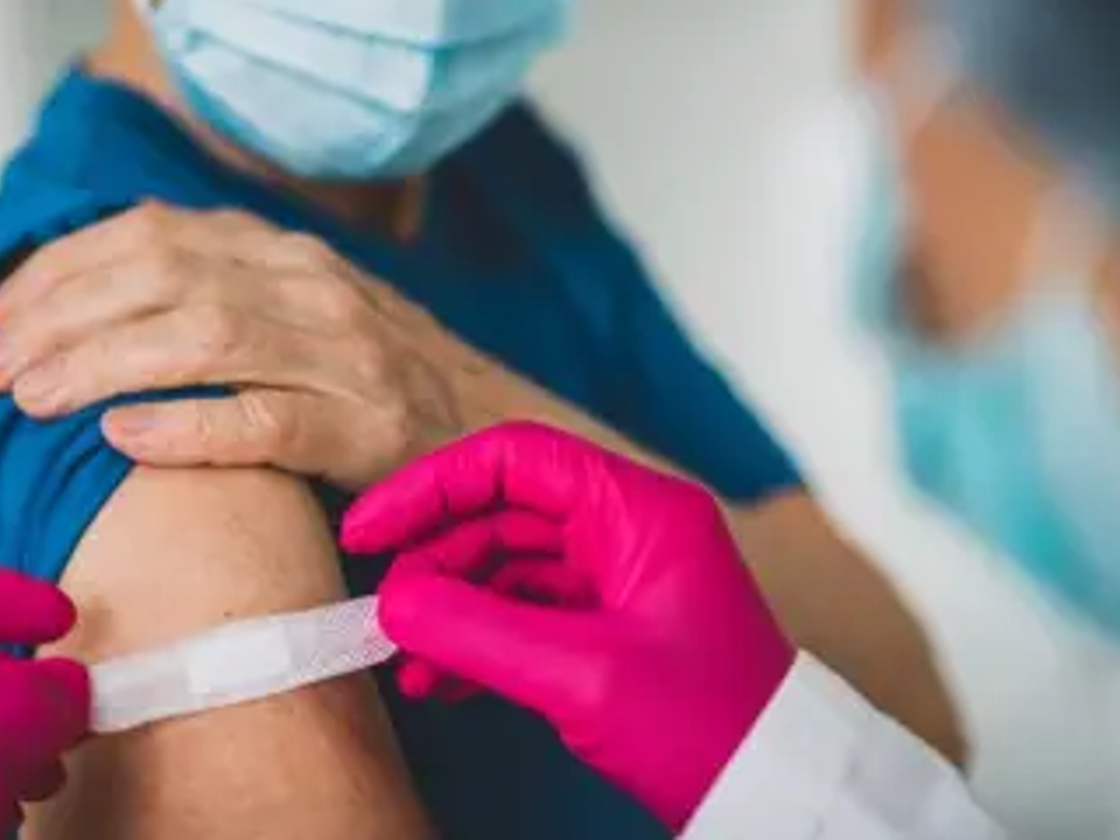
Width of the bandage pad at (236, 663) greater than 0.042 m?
No
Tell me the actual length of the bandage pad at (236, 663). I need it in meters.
0.076
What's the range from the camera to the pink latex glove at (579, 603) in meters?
0.813
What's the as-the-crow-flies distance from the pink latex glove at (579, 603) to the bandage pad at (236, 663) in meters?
0.101
